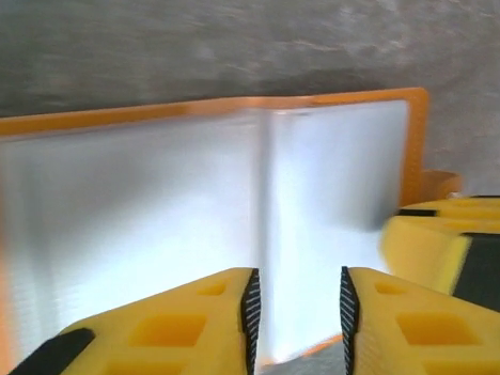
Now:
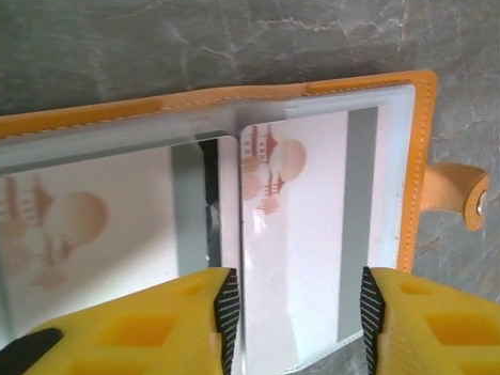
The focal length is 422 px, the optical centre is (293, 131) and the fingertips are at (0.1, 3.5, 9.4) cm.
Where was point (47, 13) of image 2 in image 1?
[106, 35]
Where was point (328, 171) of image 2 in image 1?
[332, 175]
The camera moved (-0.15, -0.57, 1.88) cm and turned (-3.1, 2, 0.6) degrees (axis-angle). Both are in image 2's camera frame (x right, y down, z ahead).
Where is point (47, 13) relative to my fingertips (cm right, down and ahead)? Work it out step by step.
Match in image 1: (106, 35)
Lens distortion: small
Corrected for the turn = (106, 35) rotated by (3.1, -2, -0.6) degrees = (84, 11)
Parallax in x = 84 − 47 = 37 px
Pixels from centre = 84 − 293 = -209 px
Depth = (focal length × move right − pixels from centre × move ahead) / parallax = (422 × (-0.15) − (-209) × 1.88) / 37 = (-63.3 − (-392.92)) / 37 = 329.62 / 37 = 8.9 cm
Right of the camera = (x − centre x) × depth / focal length = (47 − 293) × 8.9 / 422 = -5.2 cm
Down from the camera = (y − centre y) × depth / focal length = (13 − 131) × 8.9 / 422 = -2.5 cm
Offset = (right, down, depth) − fingertips = (-5.2, -2.5, 8.9) − (0.1, 3.5, 9.4) = (-5.3, -6.0, -0.5) cm
Would closing now pinch that exact spot? no
